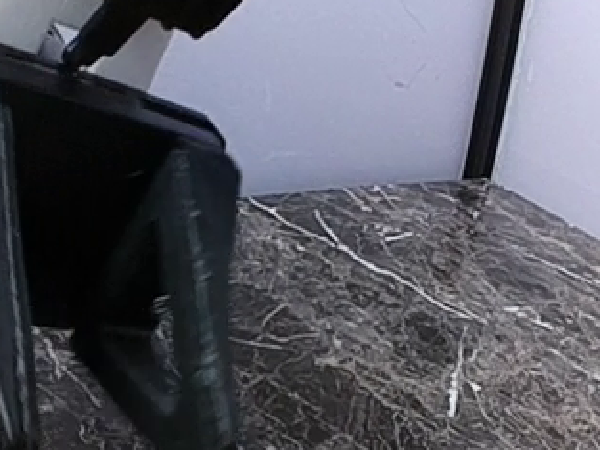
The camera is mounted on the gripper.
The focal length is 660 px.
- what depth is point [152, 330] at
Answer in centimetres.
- 16.1 centimetres.
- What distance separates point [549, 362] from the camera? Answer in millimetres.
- 450 millimetres.
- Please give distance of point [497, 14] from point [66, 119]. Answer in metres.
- 0.795 metres.
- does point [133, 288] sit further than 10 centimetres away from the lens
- Yes.
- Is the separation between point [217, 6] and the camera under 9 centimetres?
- No.
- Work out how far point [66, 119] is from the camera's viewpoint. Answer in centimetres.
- 13.9 centimetres.
